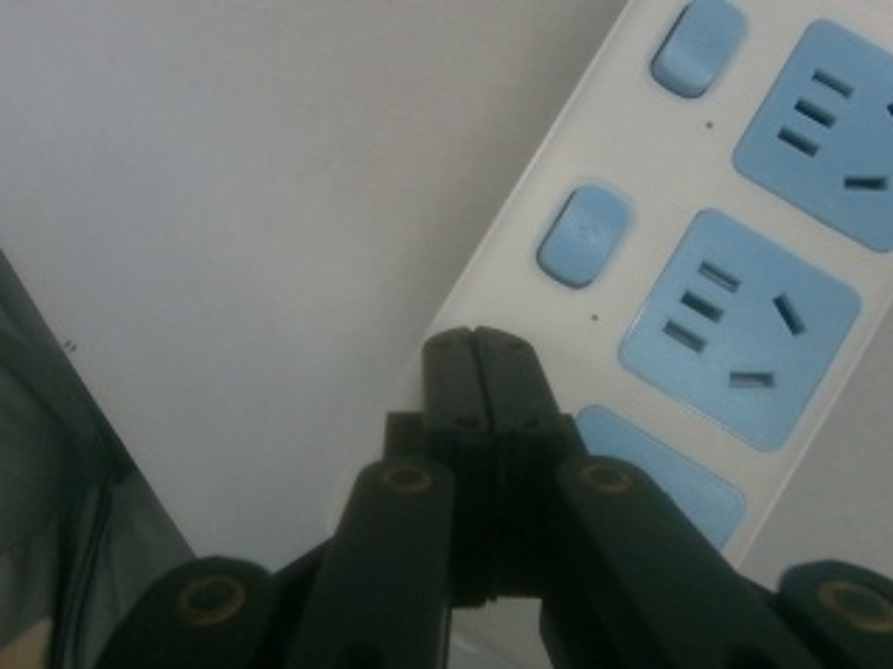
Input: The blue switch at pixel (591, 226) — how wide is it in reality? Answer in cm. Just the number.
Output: 1.1
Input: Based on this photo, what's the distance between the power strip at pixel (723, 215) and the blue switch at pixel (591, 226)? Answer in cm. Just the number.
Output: 2.5
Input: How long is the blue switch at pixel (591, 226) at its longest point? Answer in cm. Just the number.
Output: 1.8
